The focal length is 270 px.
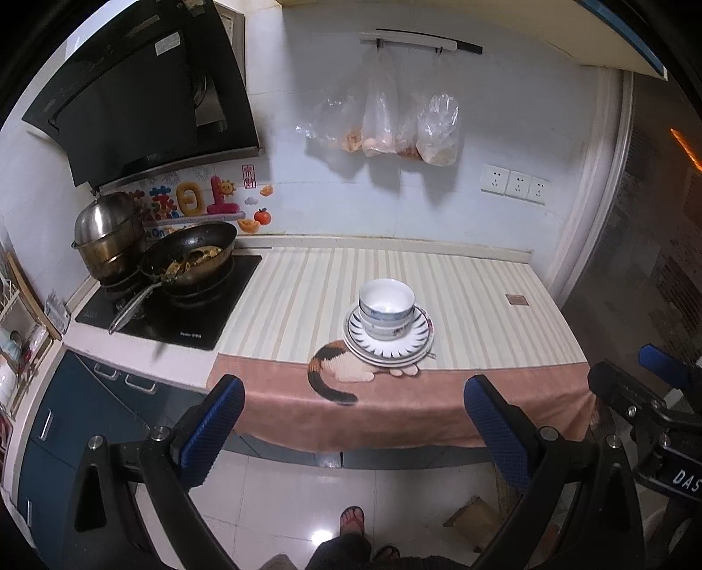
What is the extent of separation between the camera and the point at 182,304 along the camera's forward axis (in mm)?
660

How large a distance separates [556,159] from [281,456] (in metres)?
1.503

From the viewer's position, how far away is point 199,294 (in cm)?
65.1

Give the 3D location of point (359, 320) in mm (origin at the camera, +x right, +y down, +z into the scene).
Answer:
(15, 49, 611)

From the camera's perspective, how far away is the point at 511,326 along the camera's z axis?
654 mm

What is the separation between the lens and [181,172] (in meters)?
0.734

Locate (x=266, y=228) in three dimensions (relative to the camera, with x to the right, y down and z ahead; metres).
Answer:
(-0.306, -0.249, 0.892)

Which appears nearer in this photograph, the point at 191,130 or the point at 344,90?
the point at 191,130

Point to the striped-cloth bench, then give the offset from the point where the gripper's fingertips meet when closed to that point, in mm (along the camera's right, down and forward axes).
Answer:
(482, 280), offset (427, -93, 677)

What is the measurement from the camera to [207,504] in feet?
2.740

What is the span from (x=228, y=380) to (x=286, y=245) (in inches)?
34.21

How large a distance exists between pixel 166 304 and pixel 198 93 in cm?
62.2

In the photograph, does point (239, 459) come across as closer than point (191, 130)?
No

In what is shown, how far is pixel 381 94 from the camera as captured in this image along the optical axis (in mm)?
521

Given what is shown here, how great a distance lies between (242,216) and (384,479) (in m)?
1.232

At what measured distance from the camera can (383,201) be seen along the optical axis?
2.657 feet

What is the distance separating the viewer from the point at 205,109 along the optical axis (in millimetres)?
517

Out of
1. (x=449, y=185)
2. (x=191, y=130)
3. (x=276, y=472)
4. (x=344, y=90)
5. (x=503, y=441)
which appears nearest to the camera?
(x=503, y=441)
